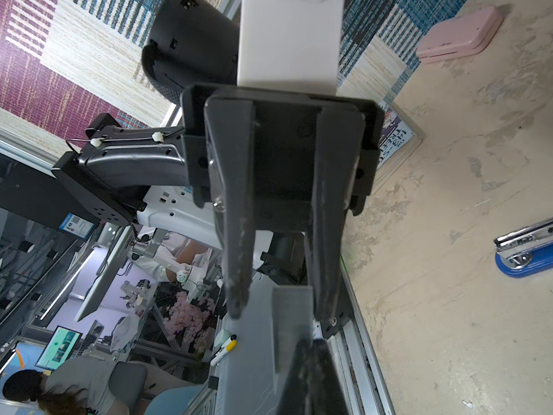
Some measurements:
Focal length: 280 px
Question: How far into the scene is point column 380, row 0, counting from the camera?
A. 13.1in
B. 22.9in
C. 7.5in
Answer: B. 22.9in

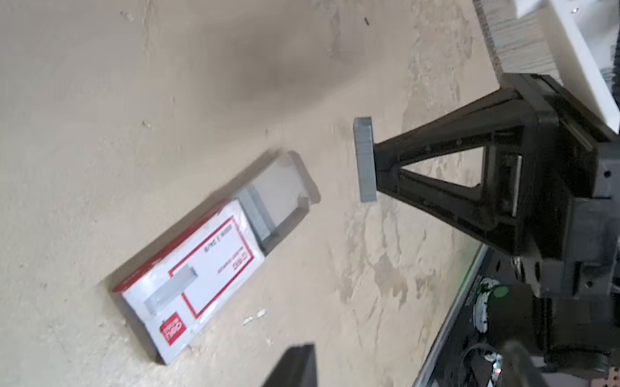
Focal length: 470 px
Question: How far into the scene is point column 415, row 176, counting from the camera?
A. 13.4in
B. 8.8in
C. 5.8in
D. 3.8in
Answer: B. 8.8in

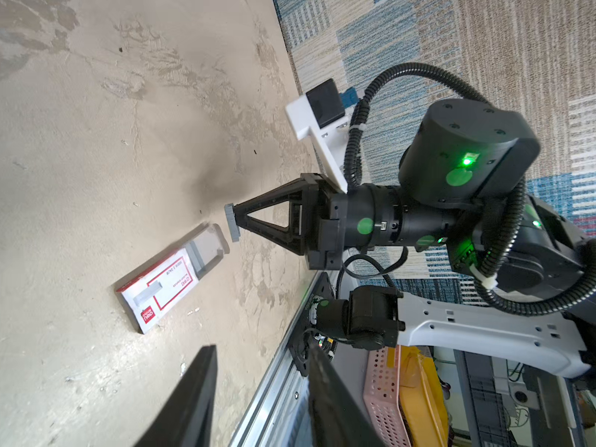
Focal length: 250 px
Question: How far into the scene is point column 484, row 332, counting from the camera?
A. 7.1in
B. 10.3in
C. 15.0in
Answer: C. 15.0in

